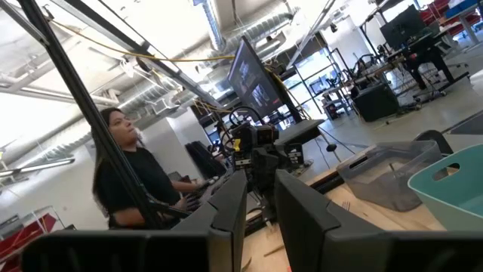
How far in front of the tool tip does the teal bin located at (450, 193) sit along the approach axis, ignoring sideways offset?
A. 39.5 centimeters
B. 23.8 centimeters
B. 23.8 centimeters
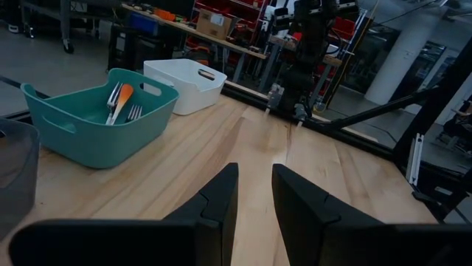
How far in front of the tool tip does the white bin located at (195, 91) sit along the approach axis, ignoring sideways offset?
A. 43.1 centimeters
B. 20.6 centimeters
A. 43.1 centimeters
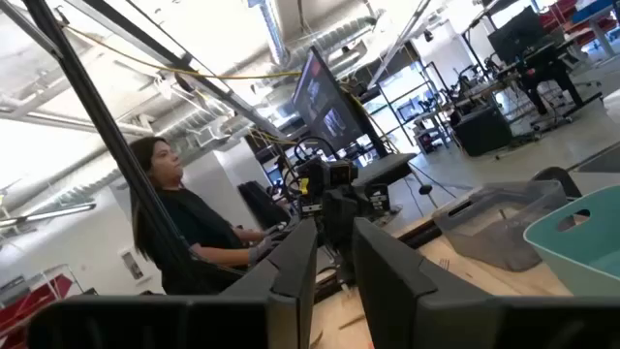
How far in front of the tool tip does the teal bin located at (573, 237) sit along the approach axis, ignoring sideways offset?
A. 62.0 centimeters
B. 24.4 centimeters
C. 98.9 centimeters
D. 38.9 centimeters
B. 24.4 centimeters
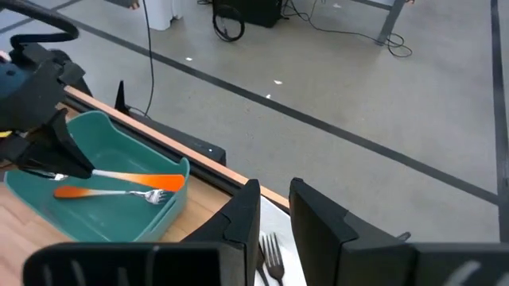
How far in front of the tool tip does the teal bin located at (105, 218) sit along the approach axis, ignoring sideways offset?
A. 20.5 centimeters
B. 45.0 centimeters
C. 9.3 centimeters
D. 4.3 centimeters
A. 20.5 centimeters
